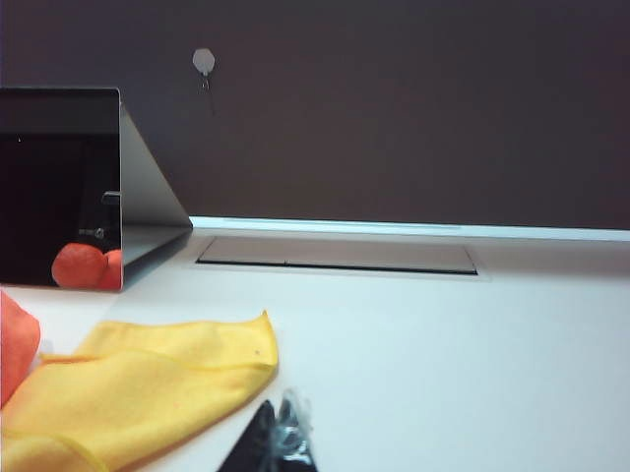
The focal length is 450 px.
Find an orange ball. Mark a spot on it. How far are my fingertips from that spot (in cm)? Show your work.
Where the fingertips would meet: at (278, 408), depth ≈ 9.6 cm
Orange ball: at (80, 265), depth ≈ 52.9 cm
Forward = object depth - fingertip depth = 52.9 - 9.6 = 43.3 cm
Right of the fingertips ≈ -27.3 cm
Down from the fingertips ≈ -0.1 cm
Total distance = √(forward² + right² + down²) = √(43.3² + (-27.3)² + (-0.1)²) = 51.2 cm
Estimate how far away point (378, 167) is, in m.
0.666
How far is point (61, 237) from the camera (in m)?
0.530
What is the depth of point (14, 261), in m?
0.540
